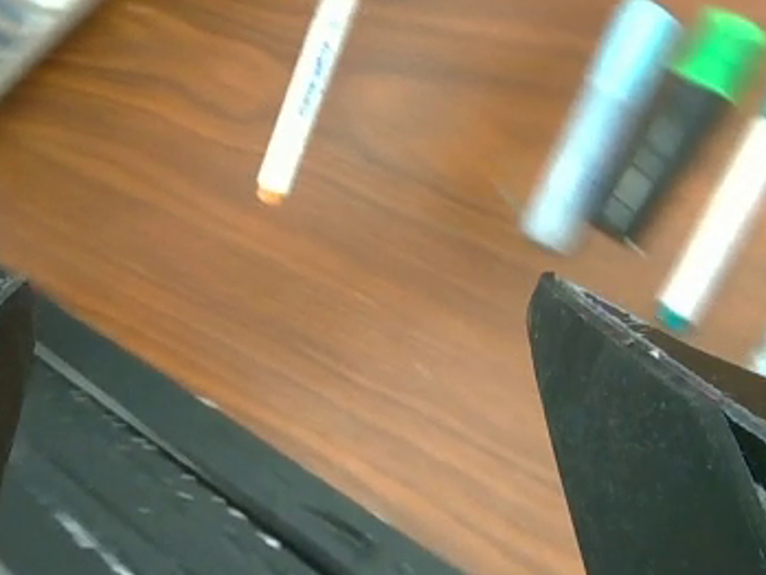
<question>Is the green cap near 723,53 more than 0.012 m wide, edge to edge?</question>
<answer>yes</answer>
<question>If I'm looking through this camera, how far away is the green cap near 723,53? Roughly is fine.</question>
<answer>I'd say 0.36 m.</answer>
